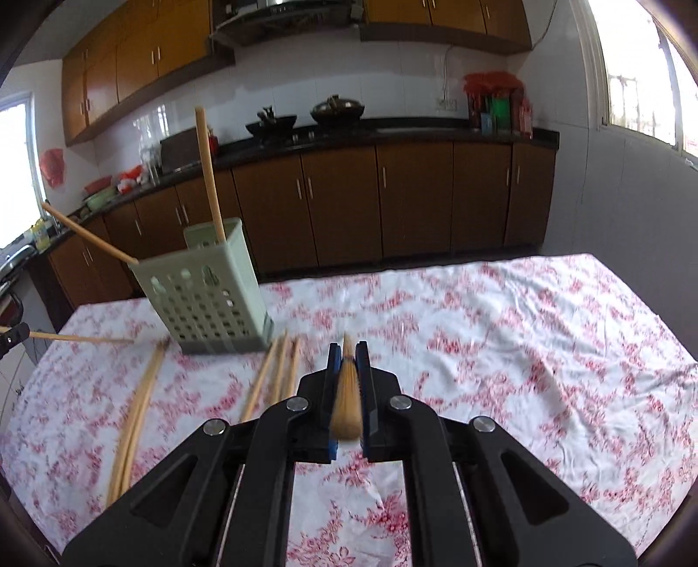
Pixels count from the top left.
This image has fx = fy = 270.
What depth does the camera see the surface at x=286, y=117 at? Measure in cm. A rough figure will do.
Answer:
127 cm
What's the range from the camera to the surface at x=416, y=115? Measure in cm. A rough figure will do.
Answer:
157 cm
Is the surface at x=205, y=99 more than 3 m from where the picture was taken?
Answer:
no
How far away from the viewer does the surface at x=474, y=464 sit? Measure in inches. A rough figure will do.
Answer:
2 in
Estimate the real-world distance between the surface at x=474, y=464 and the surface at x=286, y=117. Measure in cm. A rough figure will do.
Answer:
161 cm
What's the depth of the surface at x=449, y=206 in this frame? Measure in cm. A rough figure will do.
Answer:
138 cm
